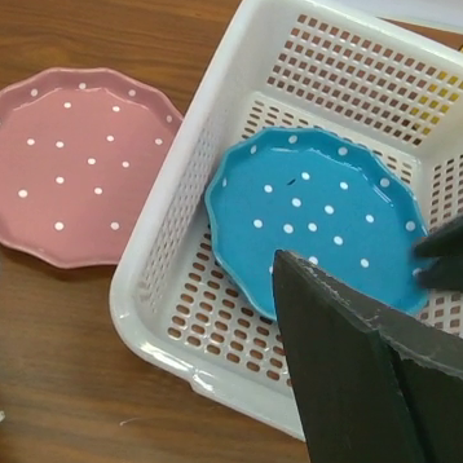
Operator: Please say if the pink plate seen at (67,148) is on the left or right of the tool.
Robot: left
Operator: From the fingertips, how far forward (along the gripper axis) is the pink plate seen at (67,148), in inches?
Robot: 9.0 inches
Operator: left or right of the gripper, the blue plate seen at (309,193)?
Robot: right
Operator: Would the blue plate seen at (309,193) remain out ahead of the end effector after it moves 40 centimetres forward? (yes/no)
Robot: no
